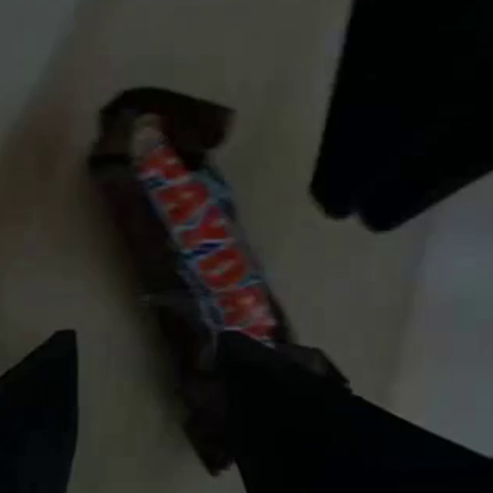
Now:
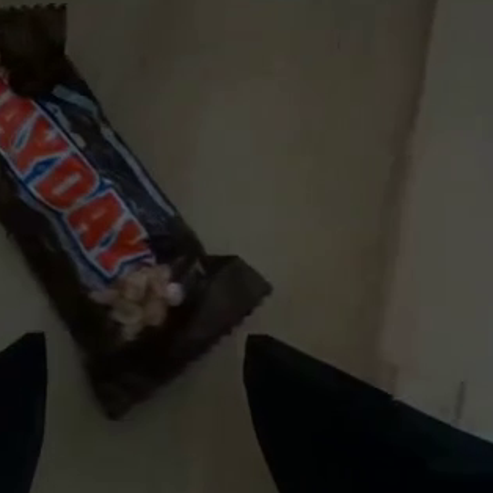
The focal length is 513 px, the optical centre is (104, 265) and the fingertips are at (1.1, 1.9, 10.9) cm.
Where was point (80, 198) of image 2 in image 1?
[232, 284]
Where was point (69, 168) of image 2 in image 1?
[228, 256]
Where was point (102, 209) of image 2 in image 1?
[252, 296]
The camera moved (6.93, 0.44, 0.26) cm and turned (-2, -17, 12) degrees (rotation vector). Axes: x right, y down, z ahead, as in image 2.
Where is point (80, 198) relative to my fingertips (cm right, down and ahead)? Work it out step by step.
Match in image 1: (232, 284)
Lens distortion: small
Corrected for the turn = (232, 284) rotated by (2, 17, -12) degrees = (411, 219)
Parallax in x = 411 - 80 = 331 px
Pixels from centre = 411 - 104 = 307 px
Depth = (focal length · move right - pixels from centre · move ahead) / parallax = (513 · 6.93 - 307 · 0.26) / 331 = (3555.09 - 79.82) / 331 = 3475.27 / 331 = 10.5 cm
Right of the camera = (x - centre x) · depth / focal length = (80 - 104) · 10.5 / 513 = -0.5 cm
Down from the camera = (y - centre y) · depth / focal length = (198 - 265) · 10.5 / 513 = -1.4 cm
Offset = (right, down, depth) - fingertips = (-0.5, -1.4, 10.5) - (1.1, 1.9, 10.9) = (-1.6, -3.3, -0.4) cm
Between the fingers? no
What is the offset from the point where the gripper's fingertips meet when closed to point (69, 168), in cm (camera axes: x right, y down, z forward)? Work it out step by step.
Match in image 1: (228, 256)
Lens distortion: small
Corrected for the turn = (228, 256) rotated by (2, 17, -12) degrees = (399, 189)
Parallax in x = 399 - 69 = 330 px
Pixels from centre = 399 - 104 = 295 px
Depth = (focal length · move right - pixels from centre · move ahead) / parallax = (513 · 6.93 - 295 · 0.26) / 330 = (3555.09 - 76.7) / 330 = 3478.39 / 330 = 10.5 cm
Right of the camera = (x - centre x) · depth / focal length = (69 - 104) · 10.5 / 513 = -0.7 cm
Down from the camera = (y - centre y) · depth / focal length = (168 - 265) · 10.5 / 513 = -2.0 cm
Offset = (right, down, depth) - fingertips = (-0.7, -2.0, 10.5) - (1.1, 1.9, 10.9) = (-1.8, -3.9, -0.4) cm
Between the fingers? no
